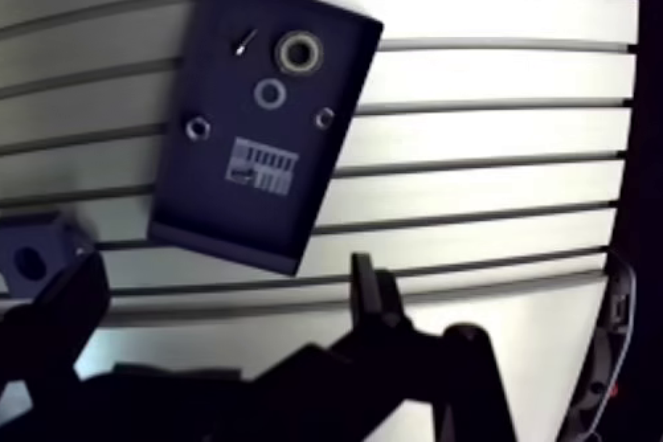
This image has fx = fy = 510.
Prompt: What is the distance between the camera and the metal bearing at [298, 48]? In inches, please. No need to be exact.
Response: The depth is 14 inches.

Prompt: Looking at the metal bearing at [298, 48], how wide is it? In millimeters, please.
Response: roughly 34 millimeters

